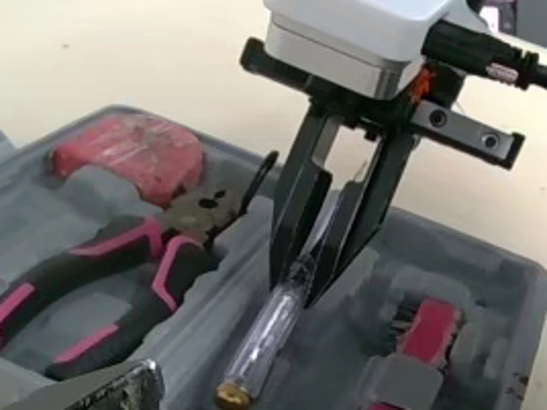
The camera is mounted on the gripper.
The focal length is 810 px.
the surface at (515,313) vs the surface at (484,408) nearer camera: surface at (484,408)
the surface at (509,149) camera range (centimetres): 26.3
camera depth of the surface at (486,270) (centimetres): 36.1
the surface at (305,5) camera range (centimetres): 21.7
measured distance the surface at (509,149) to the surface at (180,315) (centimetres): 12.6
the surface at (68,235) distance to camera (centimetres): 34.0
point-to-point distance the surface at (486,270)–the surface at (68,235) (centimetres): 18.5
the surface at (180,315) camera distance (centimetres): 28.3
